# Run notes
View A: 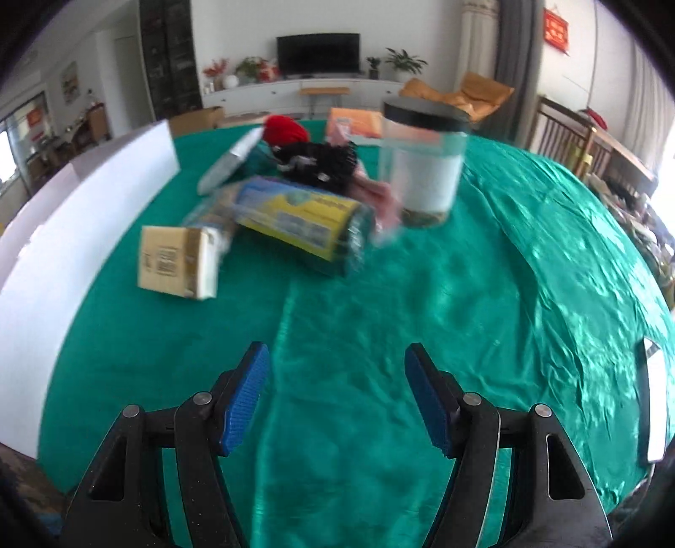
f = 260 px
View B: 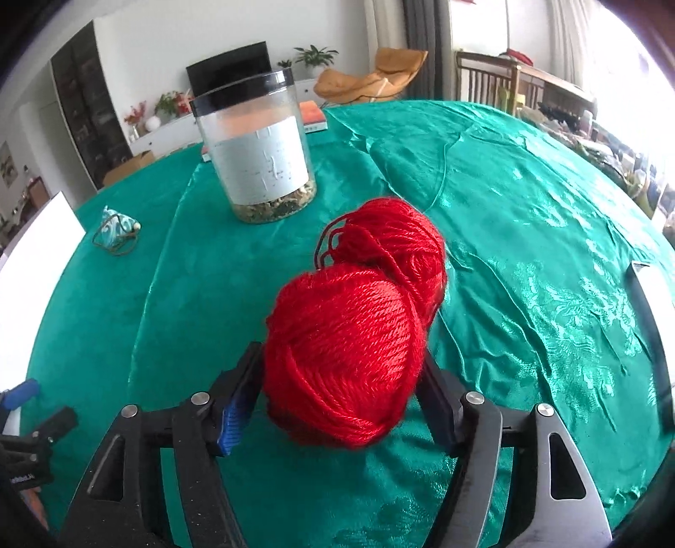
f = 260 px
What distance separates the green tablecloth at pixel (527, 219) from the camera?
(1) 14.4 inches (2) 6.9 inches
2

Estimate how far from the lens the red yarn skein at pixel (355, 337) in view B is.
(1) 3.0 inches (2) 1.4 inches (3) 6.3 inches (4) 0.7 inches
1

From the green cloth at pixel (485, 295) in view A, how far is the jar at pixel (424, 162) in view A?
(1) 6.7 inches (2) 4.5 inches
2

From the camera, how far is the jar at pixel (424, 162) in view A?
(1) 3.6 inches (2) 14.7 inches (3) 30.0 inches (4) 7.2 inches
4

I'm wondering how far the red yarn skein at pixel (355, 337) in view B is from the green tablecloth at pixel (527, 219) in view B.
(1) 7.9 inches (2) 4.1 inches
1

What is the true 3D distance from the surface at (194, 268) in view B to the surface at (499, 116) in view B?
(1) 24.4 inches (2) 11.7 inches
1

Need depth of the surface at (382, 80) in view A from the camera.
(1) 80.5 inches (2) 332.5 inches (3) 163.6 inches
1

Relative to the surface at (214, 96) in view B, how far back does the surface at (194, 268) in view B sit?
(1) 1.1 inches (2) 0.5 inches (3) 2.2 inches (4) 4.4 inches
3

